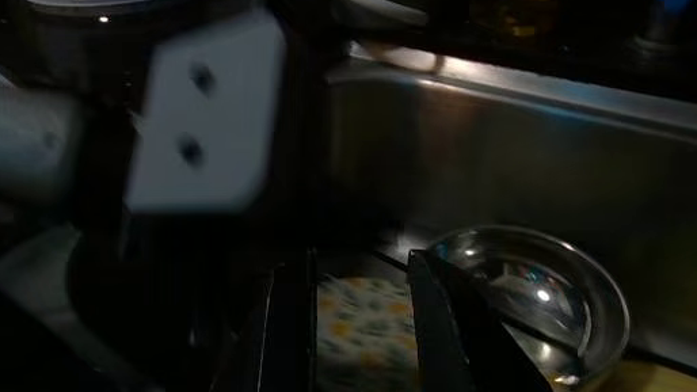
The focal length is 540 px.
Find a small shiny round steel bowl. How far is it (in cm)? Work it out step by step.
Position in the image: (563, 308)
Edges: (486, 226), (614, 365)
Apparent size = √((614 - 486)² + (365 - 226)²) = 189 px
True size ≈ 15.0 cm
Distance from the camera = focal length · true size / apparent size = 540 · 15.0 / 189 = 42.9 cm
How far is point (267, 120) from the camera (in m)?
0.130
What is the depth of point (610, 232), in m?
0.454
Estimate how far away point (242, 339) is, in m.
0.081
